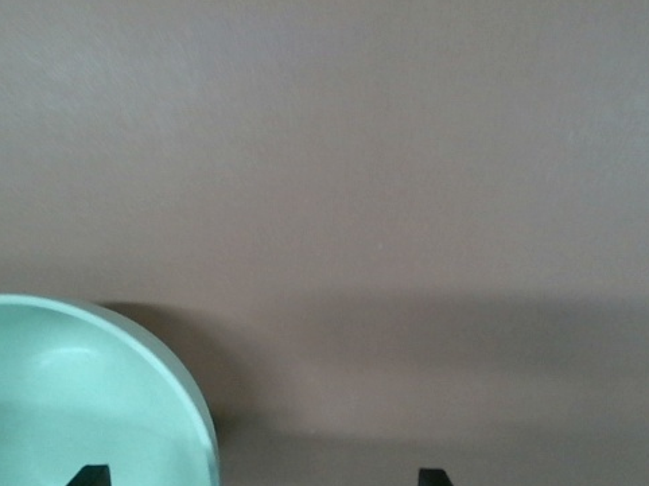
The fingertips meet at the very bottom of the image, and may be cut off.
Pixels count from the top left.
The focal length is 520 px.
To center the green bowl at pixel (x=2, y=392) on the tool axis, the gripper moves 121 mm to the left and 7 mm up.
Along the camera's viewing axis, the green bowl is 227 mm out.
